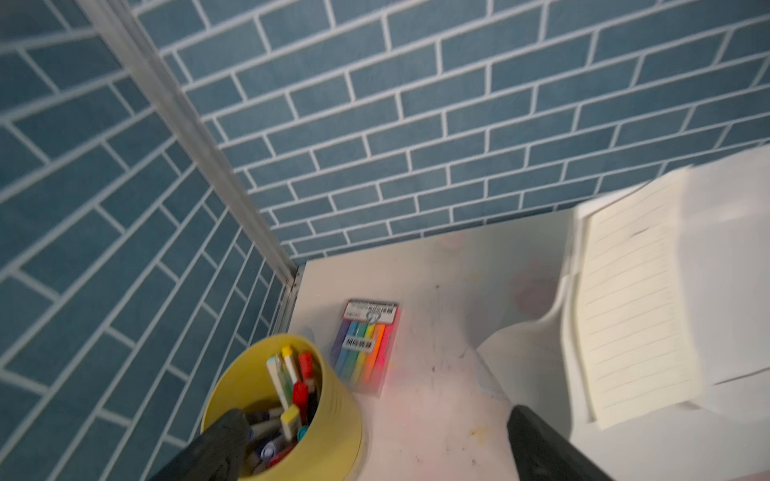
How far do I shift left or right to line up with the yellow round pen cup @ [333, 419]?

Left by 3.9 centimetres.

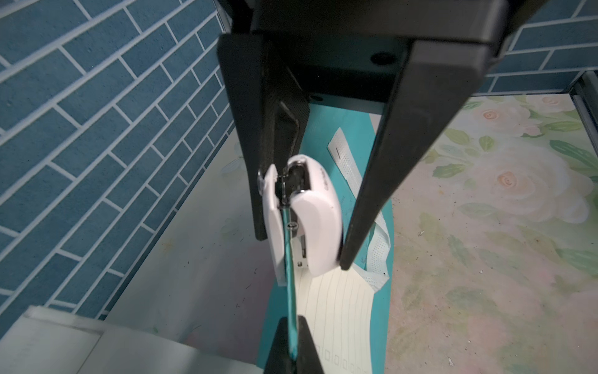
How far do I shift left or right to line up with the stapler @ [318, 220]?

Right by 1.1 centimetres.

